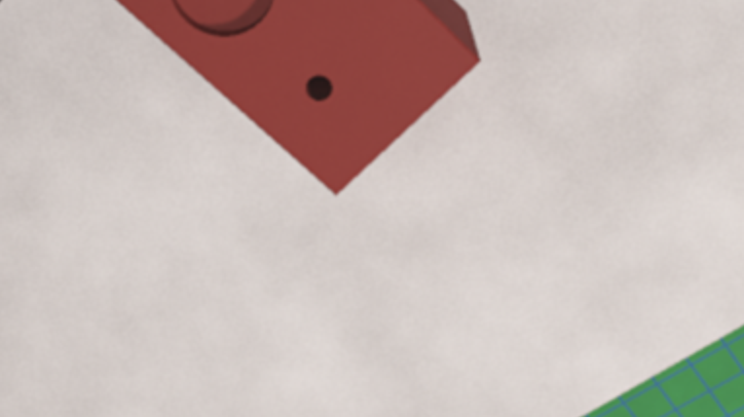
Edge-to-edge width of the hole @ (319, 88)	0.2 inches
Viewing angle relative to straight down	26 degrees
